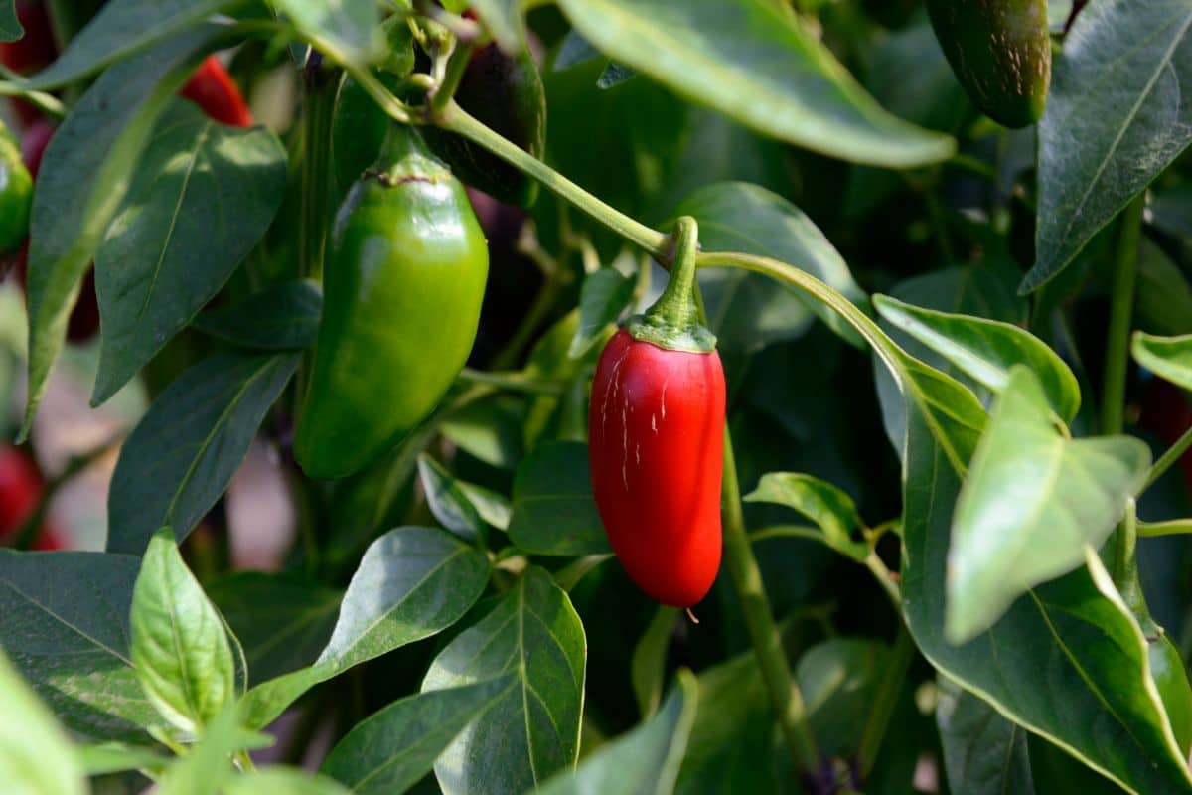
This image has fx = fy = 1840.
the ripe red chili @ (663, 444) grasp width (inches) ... 1.1
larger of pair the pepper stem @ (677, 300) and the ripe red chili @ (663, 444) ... ripe red chili
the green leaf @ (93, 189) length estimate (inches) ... 3.5
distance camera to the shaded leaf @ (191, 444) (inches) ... 17.9
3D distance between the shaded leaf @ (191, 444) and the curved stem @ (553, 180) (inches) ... 5.0
